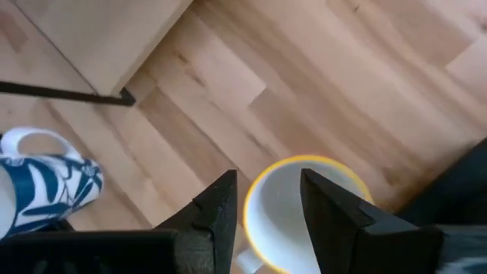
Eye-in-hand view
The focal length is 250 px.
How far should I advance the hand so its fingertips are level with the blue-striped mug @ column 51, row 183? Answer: The axial distance from the jaws to the blue-striped mug @ column 51, row 183 is 11.7 cm.
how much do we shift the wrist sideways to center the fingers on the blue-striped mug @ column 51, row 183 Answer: The lateral shift required before the jaws line up with the blue-striped mug @ column 51, row 183 is 20.8 cm to the left.
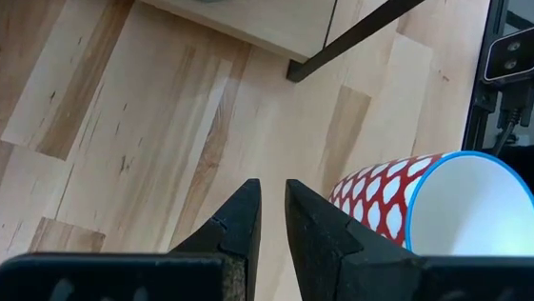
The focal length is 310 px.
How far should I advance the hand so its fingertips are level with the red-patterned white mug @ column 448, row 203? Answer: The axial distance from the jaws to the red-patterned white mug @ column 448, row 203 is 7.9 cm.
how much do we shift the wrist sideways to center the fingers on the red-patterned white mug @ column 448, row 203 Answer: The lateral shift required before the jaws line up with the red-patterned white mug @ column 448, row 203 is 12.2 cm to the right.
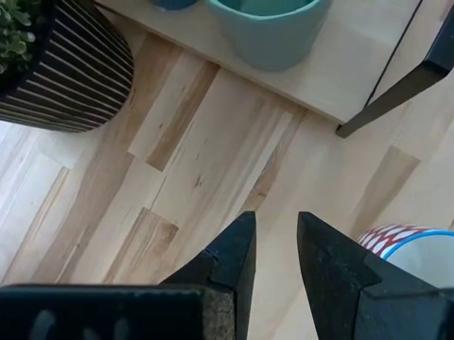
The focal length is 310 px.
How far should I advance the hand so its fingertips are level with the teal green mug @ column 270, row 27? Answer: The axial distance from the jaws to the teal green mug @ column 270, row 27 is 10.1 cm.
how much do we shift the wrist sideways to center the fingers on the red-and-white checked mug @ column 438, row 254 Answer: The lateral shift required before the jaws line up with the red-and-white checked mug @ column 438, row 254 is 10.4 cm to the right.
